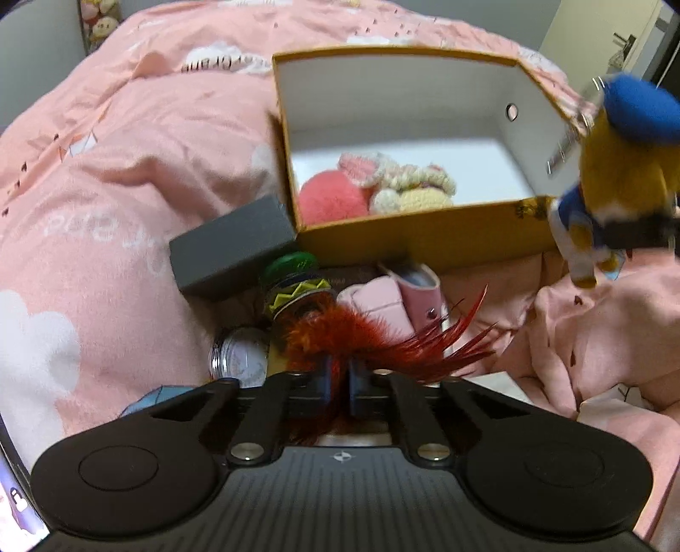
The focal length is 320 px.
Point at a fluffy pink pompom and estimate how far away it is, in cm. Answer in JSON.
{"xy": [327, 198], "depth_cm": 24.1}
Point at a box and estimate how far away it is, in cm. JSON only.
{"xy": [419, 106], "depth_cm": 35.4}
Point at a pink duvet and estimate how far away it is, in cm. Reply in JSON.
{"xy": [157, 136], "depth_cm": 19.2}
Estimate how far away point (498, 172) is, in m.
0.355
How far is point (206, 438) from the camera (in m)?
0.065
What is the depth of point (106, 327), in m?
0.118
